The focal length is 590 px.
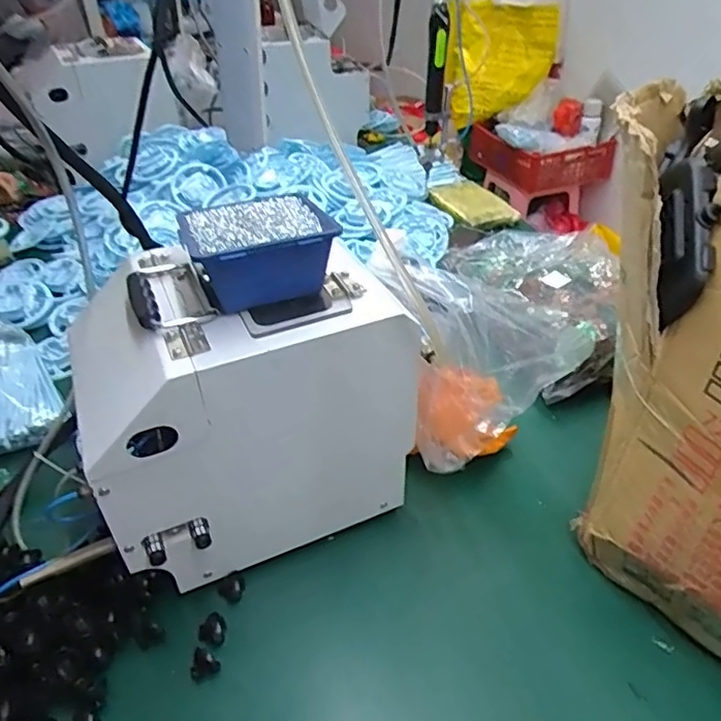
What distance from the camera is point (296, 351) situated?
0.48 m

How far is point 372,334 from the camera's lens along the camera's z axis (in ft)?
1.67

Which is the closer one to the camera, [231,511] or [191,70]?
[231,511]

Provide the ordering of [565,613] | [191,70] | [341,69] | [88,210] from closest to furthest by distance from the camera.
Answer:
[565,613]
[88,210]
[191,70]
[341,69]

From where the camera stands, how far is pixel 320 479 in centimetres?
59.5

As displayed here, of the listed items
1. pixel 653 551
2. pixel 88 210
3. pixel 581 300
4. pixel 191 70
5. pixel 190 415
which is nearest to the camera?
pixel 190 415

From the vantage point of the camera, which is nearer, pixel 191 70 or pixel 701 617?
pixel 701 617

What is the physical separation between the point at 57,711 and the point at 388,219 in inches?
36.48

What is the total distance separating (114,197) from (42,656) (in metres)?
0.44

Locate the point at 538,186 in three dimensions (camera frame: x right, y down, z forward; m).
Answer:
(0.724, -0.707, 2.398)

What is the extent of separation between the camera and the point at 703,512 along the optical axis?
46.5cm

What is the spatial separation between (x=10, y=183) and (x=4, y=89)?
105.9 centimetres

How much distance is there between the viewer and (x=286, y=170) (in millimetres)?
1227

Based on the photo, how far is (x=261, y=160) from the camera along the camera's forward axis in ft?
4.38

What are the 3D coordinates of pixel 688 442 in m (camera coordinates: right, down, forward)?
(0.262, 0.066, 0.471)

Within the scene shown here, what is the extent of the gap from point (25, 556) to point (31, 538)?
0.105ft

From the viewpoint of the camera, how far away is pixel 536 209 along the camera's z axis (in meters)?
2.55

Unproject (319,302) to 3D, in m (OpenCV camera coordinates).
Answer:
(-0.035, -0.050, 0.510)

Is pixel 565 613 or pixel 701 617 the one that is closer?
pixel 701 617

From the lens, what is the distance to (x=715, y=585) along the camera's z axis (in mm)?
483

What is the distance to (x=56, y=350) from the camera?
3.087ft

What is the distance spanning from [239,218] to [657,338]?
0.36 meters

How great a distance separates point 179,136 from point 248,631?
119.0cm
